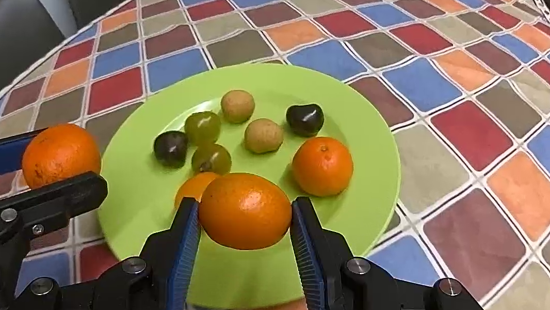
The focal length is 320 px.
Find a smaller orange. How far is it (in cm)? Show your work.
Pixel: (322, 161)
Opposite edges: (291, 166), (353, 166)
Apparent size = 353 − 291 = 62 px
True size ≈ 3.9 cm
Distance from the camera = focal length × true size ÷ apparent size = 320 × 3.9 ÷ 62 = 20.1 cm
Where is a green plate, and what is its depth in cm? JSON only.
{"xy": [138, 207], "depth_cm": 20.6}
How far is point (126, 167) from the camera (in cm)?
23.3
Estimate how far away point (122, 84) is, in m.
0.350
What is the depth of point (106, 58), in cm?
40.9
